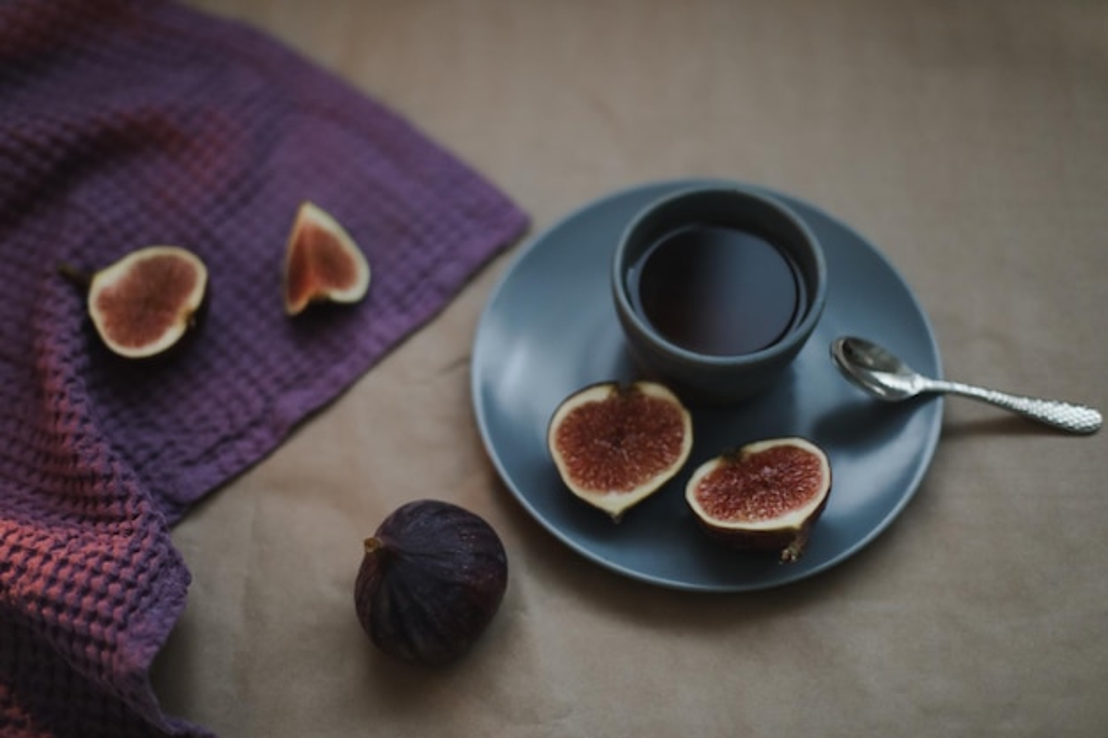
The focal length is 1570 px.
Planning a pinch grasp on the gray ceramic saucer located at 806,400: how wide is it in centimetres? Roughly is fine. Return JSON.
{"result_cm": 17}
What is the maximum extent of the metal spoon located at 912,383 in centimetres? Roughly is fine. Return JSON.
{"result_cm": 10}
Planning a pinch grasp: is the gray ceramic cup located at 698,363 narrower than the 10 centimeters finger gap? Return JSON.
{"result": true}
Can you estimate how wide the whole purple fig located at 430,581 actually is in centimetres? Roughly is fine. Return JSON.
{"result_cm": 5}
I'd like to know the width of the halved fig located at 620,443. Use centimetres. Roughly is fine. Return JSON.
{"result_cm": 5}
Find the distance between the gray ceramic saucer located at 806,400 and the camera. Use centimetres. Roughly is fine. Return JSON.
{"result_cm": 56}
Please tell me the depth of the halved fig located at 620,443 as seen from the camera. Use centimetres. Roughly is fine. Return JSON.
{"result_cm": 55}
